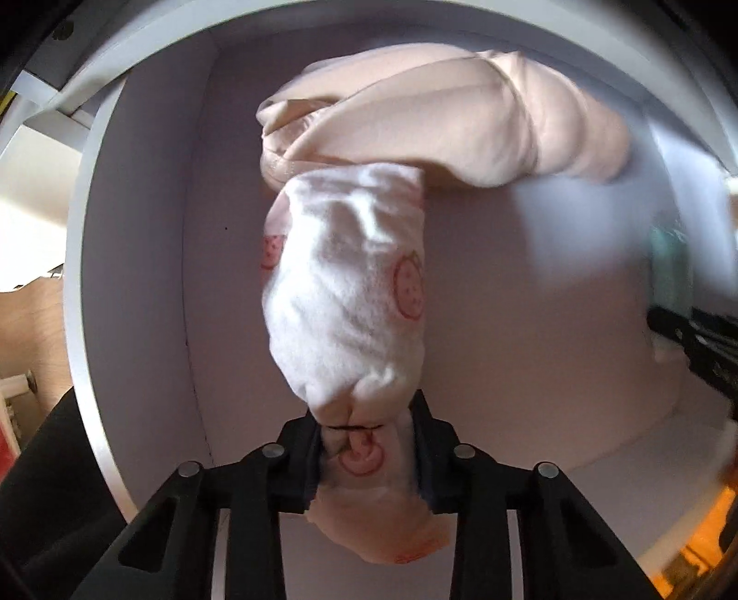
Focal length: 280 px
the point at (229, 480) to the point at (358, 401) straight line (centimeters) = 5
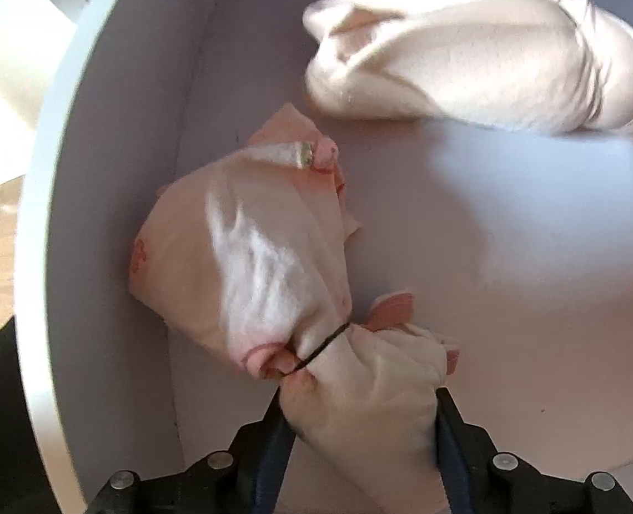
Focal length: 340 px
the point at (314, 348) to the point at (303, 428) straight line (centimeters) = 3
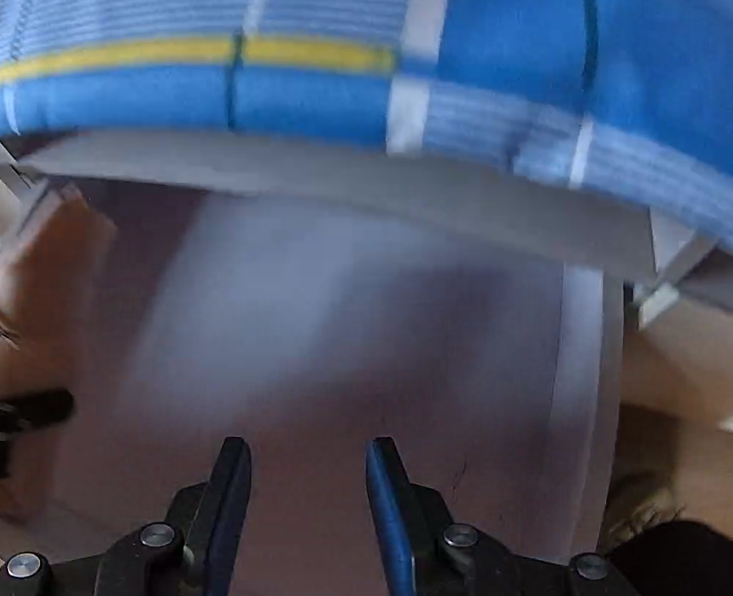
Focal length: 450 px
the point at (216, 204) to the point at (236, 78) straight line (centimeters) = 29
